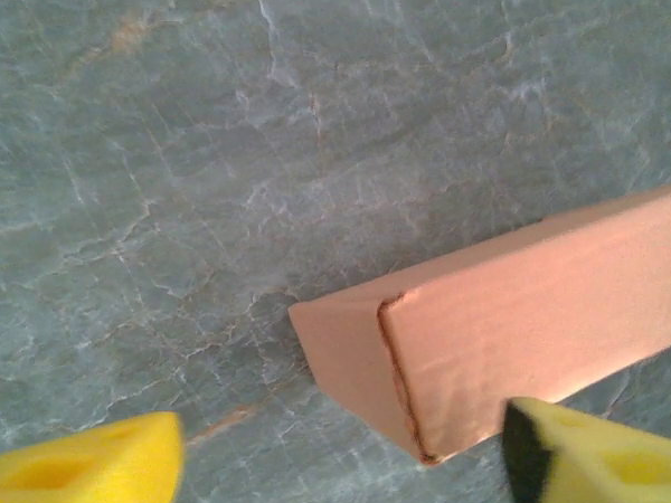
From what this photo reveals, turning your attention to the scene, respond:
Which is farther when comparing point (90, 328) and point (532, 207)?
point (532, 207)

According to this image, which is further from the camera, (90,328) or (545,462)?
(90,328)

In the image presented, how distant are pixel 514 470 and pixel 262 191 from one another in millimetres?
149

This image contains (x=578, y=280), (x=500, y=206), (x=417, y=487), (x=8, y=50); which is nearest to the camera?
(x=578, y=280)

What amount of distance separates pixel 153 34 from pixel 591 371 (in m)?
0.207

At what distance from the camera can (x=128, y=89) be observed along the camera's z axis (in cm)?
18.4

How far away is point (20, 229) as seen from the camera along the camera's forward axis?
16.8 centimetres

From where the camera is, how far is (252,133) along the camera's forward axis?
19.9 centimetres

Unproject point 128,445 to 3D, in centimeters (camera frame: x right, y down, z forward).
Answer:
(-3.6, 3.3, 7.4)

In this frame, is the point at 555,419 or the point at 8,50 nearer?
the point at 555,419

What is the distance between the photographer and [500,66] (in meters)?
0.245

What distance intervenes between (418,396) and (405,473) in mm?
130

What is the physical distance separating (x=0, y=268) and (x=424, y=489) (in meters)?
0.208

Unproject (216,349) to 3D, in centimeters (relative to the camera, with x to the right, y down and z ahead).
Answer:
(-5.1, 4.2, 18.7)

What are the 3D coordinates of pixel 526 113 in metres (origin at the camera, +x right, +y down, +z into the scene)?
(0.107, -0.078, 0.248)

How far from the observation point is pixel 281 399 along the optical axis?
194mm

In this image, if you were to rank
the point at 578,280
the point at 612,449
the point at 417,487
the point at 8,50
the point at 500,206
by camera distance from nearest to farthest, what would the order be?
the point at 612,449 < the point at 578,280 < the point at 8,50 < the point at 417,487 < the point at 500,206

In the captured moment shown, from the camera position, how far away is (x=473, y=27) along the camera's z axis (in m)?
0.241

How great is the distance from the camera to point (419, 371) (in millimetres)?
102

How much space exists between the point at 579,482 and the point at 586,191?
0.765 feet

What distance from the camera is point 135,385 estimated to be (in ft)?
0.578

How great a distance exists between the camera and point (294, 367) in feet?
0.645

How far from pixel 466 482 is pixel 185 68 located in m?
0.238
